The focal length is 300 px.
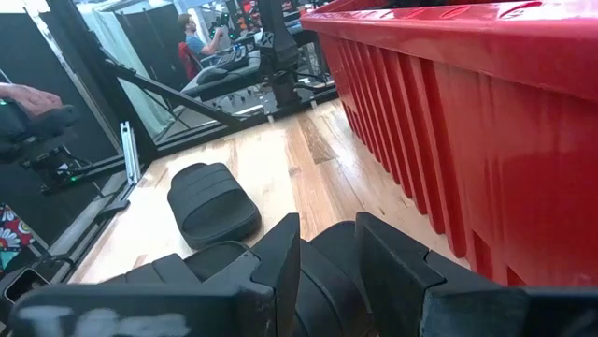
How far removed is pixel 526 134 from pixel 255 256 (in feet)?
0.36

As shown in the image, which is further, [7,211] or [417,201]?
[7,211]

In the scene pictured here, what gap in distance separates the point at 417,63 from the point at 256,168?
1.276 ft

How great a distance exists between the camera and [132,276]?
27.8 cm

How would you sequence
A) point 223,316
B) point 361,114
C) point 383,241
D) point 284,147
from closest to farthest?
1. point 223,316
2. point 383,241
3. point 361,114
4. point 284,147

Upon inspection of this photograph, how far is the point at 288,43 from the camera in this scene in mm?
653

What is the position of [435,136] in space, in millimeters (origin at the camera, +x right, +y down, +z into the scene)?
(87, -22, 194)

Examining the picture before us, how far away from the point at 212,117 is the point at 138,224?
32.9 cm

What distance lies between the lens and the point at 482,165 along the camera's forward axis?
16.1 centimetres

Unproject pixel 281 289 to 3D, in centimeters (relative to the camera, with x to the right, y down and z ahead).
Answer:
(-0.4, 2.6, 6.5)

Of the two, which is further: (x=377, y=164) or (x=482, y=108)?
(x=377, y=164)

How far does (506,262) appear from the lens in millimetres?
182

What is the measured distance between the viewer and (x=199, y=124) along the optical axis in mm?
808

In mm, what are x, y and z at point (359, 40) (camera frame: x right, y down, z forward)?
(47, -103, 241)

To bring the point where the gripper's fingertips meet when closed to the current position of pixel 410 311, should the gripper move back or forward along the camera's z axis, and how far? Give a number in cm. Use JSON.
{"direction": "back", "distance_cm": 4.4}

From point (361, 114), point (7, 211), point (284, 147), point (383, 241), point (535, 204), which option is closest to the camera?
point (383, 241)

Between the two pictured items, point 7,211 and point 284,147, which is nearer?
point 284,147

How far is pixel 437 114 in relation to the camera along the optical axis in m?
0.18

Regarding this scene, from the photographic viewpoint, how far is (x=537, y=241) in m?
0.14

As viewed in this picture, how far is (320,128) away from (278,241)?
0.54 meters

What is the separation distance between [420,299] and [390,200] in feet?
0.99

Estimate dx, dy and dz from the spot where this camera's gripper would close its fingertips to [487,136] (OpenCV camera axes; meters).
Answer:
(0.078, -0.035, 0.033)

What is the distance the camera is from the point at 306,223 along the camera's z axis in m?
0.36

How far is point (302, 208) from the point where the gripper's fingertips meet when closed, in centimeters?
28.3

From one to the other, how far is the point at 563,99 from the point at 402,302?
0.08m

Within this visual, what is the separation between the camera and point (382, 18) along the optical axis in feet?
0.65

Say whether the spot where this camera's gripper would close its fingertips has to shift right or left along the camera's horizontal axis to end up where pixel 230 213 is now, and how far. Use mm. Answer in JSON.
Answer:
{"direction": "left", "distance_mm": 96}
